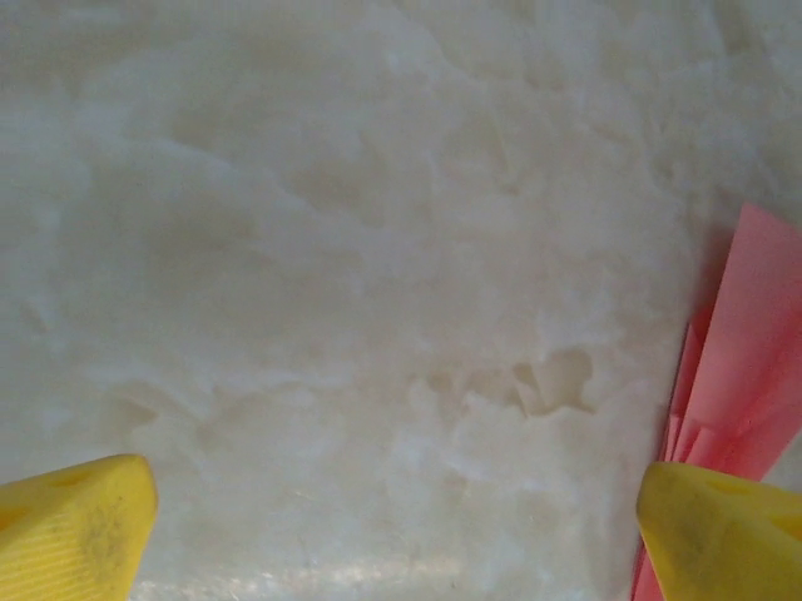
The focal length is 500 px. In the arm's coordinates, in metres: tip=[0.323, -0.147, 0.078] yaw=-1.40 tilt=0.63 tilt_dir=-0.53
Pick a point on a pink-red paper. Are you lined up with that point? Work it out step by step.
Pink-red paper: pixel (736, 401)
Where the gripper would land if it went straight down: (304, 416)
Offset right in the picture ≈ 0.198 m
Offset up in the picture ≈ -0.007 m (measured in the arm's xy plane; from this camera angle, the point appears above the landing spot)
Picture right, in the arm's axes = (cos(yaw), sin(yaw)) = (cos(-1.40), sin(-1.40)) = (0.170, -0.985)
Picture up, in the arm's axes = (-sin(yaw), cos(yaw)) = (0.985, 0.170)
Move = offset right × picture right + offset up × picture up = 0.198 × (0.170, -0.985) + (-0.007) × (0.985, 0.170) = (0.027, -0.196) m
New position = tip + move = (0.323, -0.147) + (0.027, -0.196) = (0.350, -0.343) m
Length of the move = √(0.027² + (-0.196)²) = 0.198 m
Lined up (within 0.02 m)? 0.198 ≥ 0.02, so no
